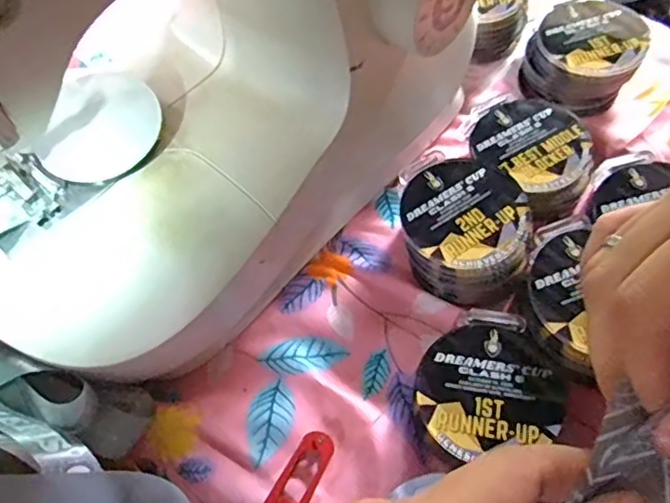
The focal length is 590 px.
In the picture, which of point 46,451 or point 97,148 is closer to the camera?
point 46,451

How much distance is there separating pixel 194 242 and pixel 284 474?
13.7cm

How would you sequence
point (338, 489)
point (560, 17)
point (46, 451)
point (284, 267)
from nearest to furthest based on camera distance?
1. point (46, 451)
2. point (338, 489)
3. point (284, 267)
4. point (560, 17)

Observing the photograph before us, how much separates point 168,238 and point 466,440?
0.614ft

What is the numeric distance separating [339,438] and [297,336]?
68 mm

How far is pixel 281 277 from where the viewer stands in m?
0.38

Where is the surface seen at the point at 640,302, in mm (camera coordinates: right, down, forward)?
(81, 13, 157)

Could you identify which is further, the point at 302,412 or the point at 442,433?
the point at 302,412

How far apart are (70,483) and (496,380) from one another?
0.720 ft

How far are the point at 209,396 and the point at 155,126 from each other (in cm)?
16.0

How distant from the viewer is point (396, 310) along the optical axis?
1.215ft

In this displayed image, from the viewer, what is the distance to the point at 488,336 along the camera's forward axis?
0.33m

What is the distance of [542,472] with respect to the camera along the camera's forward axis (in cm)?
15.9

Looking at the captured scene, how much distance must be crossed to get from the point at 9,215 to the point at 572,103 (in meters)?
0.38

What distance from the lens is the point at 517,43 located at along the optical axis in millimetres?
475

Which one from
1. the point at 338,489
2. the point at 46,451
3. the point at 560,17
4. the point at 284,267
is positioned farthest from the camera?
the point at 560,17

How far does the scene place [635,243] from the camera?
174 mm

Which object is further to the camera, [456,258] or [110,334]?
[456,258]

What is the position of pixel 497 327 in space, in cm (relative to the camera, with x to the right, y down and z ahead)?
(9.1, 4.2, 33.0)

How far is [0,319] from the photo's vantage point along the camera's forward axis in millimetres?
299

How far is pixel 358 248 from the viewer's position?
0.39 metres

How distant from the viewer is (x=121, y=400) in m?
0.33

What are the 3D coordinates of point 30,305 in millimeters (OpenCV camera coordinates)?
(-156, 28, 303)
